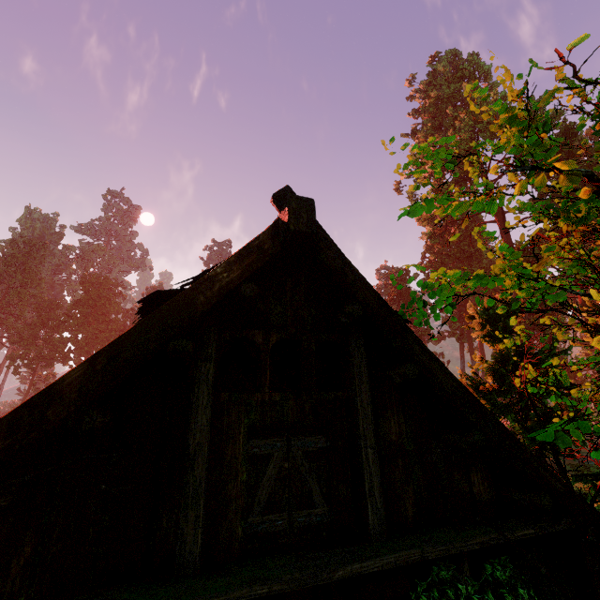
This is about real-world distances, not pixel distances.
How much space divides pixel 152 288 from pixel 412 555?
229ft

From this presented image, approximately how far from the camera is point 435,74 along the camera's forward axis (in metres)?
44.1

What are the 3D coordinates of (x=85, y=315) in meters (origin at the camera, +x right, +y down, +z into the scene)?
(-38.11, 2.75, 53.38)

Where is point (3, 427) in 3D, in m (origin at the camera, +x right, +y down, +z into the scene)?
(-2.42, 1.04, 2.45)

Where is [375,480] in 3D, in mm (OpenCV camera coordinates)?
(924, 2209, 3672)

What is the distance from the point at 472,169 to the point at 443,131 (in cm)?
4696

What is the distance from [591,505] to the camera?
3.27 meters

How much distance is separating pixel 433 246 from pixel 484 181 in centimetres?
5008

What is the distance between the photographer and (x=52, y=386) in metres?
2.65

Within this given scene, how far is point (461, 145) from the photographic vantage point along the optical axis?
32812mm

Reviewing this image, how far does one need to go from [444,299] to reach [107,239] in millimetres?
94576

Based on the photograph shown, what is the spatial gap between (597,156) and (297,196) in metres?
3.79

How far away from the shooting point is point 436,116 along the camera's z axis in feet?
142

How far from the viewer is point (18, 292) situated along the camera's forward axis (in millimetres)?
50062

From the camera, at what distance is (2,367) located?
2490 inches

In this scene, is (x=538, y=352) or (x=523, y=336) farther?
(x=538, y=352)

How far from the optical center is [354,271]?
415 centimetres

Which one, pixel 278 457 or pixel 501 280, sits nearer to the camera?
pixel 278 457

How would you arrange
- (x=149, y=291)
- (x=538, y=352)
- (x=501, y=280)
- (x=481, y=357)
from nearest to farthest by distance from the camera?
(x=501, y=280), (x=538, y=352), (x=481, y=357), (x=149, y=291)

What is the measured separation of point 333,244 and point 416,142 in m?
48.2

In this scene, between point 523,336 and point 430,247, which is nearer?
point 523,336

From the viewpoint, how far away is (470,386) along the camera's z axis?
33.8 ft

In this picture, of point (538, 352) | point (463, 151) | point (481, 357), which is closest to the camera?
point (538, 352)
